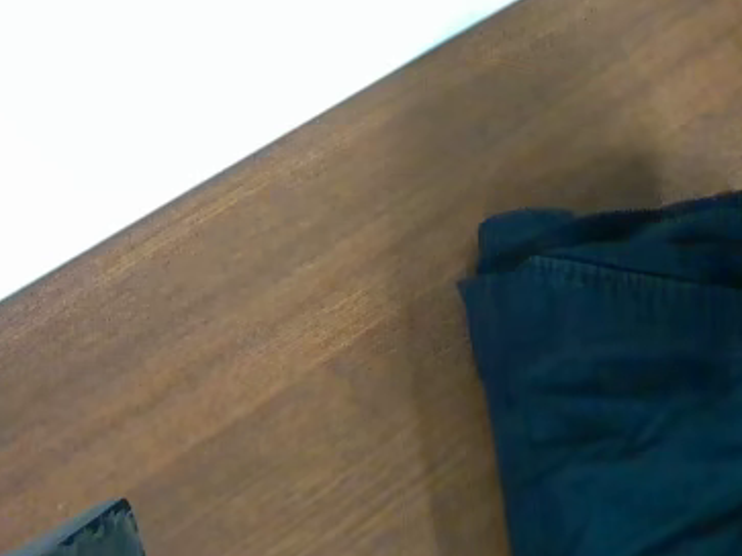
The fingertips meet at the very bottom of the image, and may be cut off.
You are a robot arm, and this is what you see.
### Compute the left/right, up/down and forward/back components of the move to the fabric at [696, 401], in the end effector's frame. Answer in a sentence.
In the tool frame, the offset from the fingertips to the fabric at [696, 401] is 0.114 m right, 0.119 m down and 0.204 m forward.

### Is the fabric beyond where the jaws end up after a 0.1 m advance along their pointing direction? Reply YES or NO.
YES

